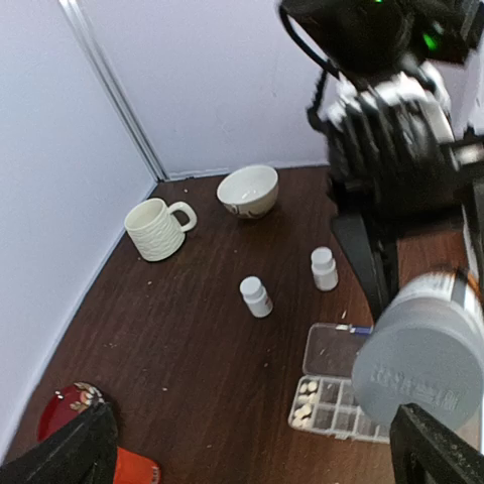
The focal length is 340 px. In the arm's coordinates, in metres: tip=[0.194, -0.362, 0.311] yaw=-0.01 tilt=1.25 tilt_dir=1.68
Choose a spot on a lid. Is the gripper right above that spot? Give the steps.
Lid: at (333, 348)
Going straight down, the gripper lands: below the picture
Offset right in the picture ~ 0.002 m
Offset up in the picture ~ 0.187 m
Picture right, in the arm's axes = (cos(yaw), sin(yaw)) = (cos(-0.01), sin(-0.01)) = (1.000, -0.010)
Picture up, in the arm's axes = (-sin(yaw), cos(yaw)) = (0.010, 1.000)
Move = offset right * picture right + offset up * picture up = 0.002 * (1.000, -0.010) + 0.187 * (0.010, 1.000) = (0.004, 0.187) m
Goal = tip + move = (0.194, -0.362) + (0.004, 0.187) = (0.198, -0.175) m
Length of the move = sqrt(0.004**2 + 0.187**2) = 0.187 m
Lined up (within 0.02 m)? 0.187 >= 0.02, so no
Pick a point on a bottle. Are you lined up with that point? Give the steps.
Bottle: at (256, 297)
Going straight down, the gripper lands: below the picture
Offset right in the picture ~ -0.086 m
Offset up in the picture ~ 0.258 m
Picture right, in the arm's axes = (cos(yaw), sin(yaw)) = (cos(-0.01), sin(-0.01)) = (1.000, -0.010)
Picture up, in the arm's axes = (-sin(yaw), cos(yaw)) = (0.010, 1.000)
Move = offset right * picture right + offset up * picture up = -0.086 * (1.000, -0.010) + 0.258 * (0.010, 1.000) = (-0.083, 0.259) m
Goal = tip + move = (0.194, -0.362) + (-0.083, 0.259) = (0.111, -0.103) m
Length of the move = sqrt((-0.083)**2 + 0.259**2) = 0.272 m
Lined up (within 0.02 m)? 0.272 >= 0.02, so no
